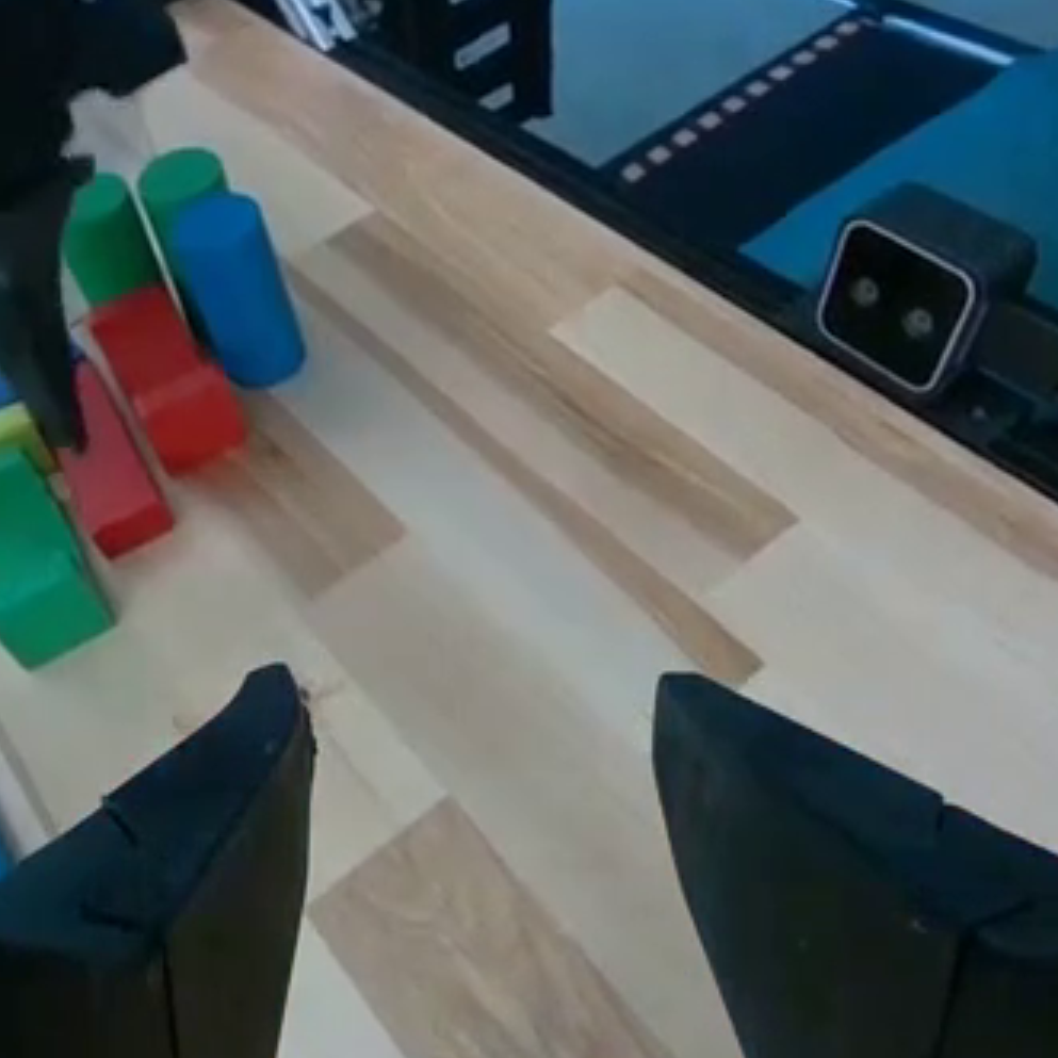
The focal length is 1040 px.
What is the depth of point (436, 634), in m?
0.294
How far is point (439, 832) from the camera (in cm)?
26.0
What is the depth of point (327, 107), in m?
0.462
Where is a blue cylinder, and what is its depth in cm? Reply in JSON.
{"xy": [231, 282], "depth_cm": 32.9}
